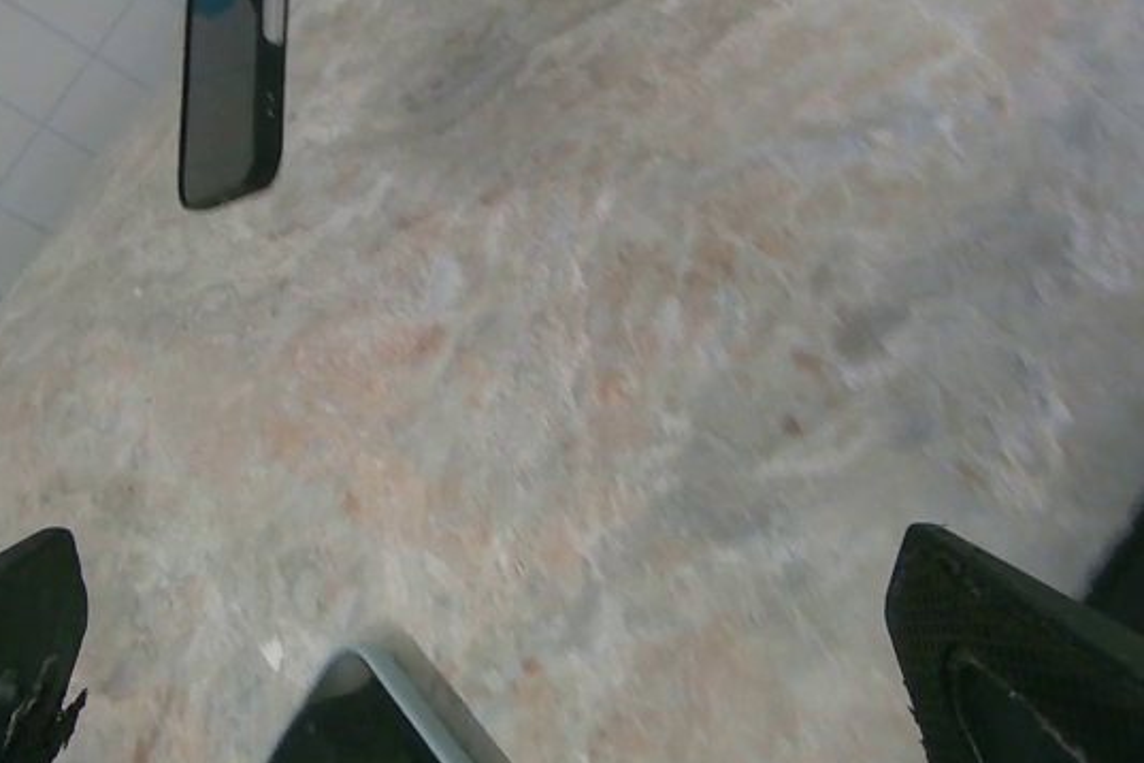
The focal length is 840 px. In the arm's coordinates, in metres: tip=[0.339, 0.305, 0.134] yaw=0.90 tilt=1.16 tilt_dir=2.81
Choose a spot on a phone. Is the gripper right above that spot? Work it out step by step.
Phone: at (365, 725)
Going straight down, the gripper lands at: (839, 687)
Gap right in the image: about -0.128 m
Gap up in the image: about -0.002 m
Image right, in the arm's axes = (cos(yaw), sin(yaw)) = (cos(0.90), sin(0.90)) = (0.622, 0.783)
Image up, in the arm's axes = (-sin(yaw), cos(yaw)) = (-0.783, 0.622)
Move = gap right * image right + gap up * image up = -0.128 * (0.622, 0.783) + (-0.002) * (-0.783, 0.622) = (-0.078, -0.101) m
New position = tip + move = (0.339, 0.305) + (-0.078, -0.101) = (0.261, 0.204) m
Length of the move = sqrt((-0.078)^2 + (-0.101)^2) = 0.128 m
Lined up (within 0.02 m)? 0.128 >= 0.02, so no
